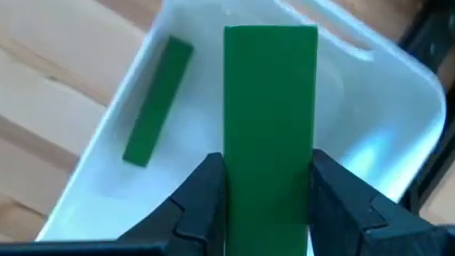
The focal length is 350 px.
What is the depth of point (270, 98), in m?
0.092
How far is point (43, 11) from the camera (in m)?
0.203
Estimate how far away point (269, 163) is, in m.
0.093
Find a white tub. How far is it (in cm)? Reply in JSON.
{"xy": [395, 86], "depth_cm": 18.0}
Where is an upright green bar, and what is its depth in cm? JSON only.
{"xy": [270, 150], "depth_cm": 9.3}
